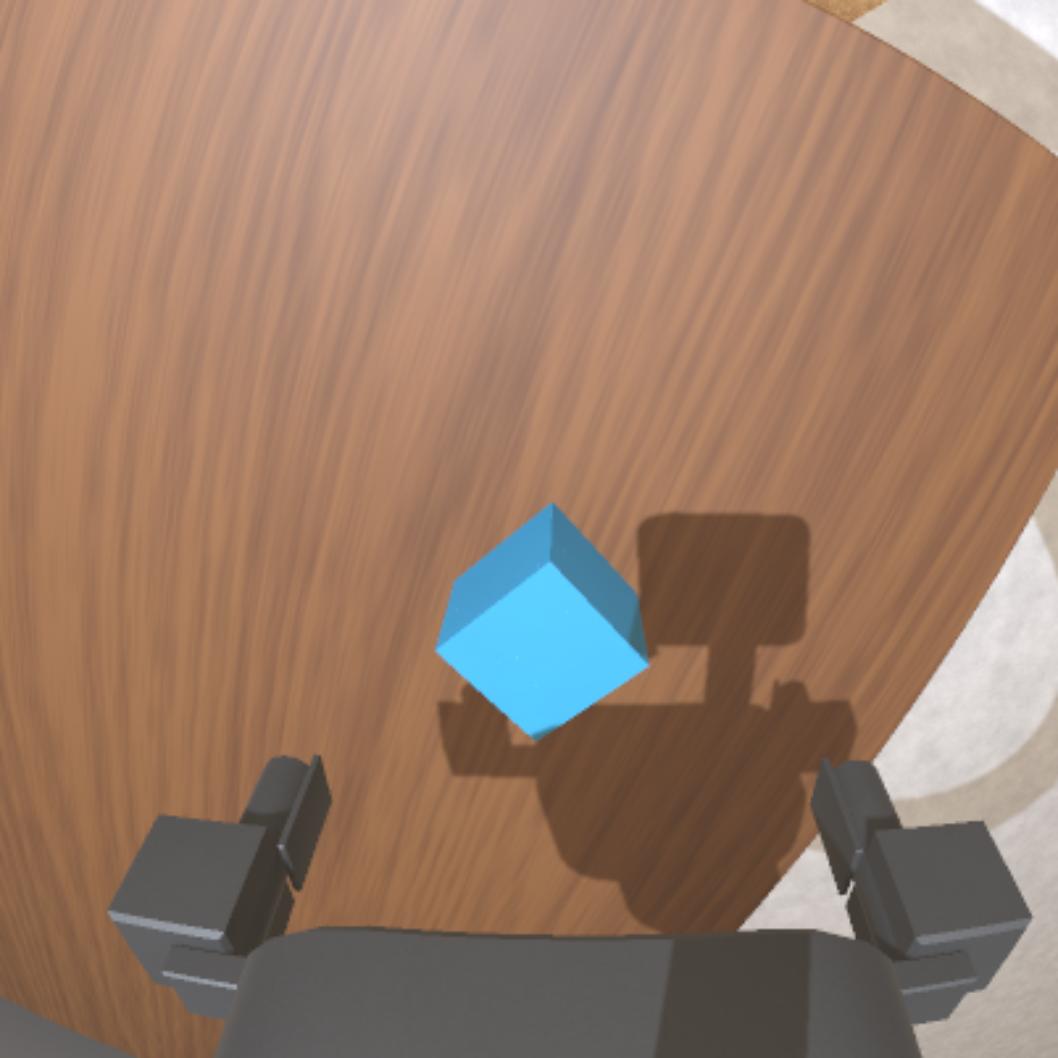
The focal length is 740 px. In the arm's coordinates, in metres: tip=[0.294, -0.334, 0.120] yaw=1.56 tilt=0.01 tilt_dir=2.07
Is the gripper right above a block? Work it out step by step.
Block: pixel (543, 625)
Where the gripper would land: (568, 512)
Offset right in the picture ≈ -0.008 m
Offset up in the picture ≈ -0.017 m
Picture right, in the arm's axes = (cos(yaw), sin(yaw)) = (cos(1.56), sin(1.56)) = (0.011, 1.000)
Picture up, in the arm's axes = (-sin(yaw), cos(yaw)) = (-1.000, 0.011)
Move = offset right × picture right + offset up × picture up = -0.008 × (0.011, 1.000) + (-0.017) × (-1.000, 0.011) = (0.017, -0.008) m
New position = tip + move = (0.294, -0.334) + (0.017, -0.008) = (0.311, -0.342) m
Length of the move = √(0.017² + (-0.008)²) = 0.019 m
Lined up (within 0.02 m)? 0.019 < 0.02, so yes
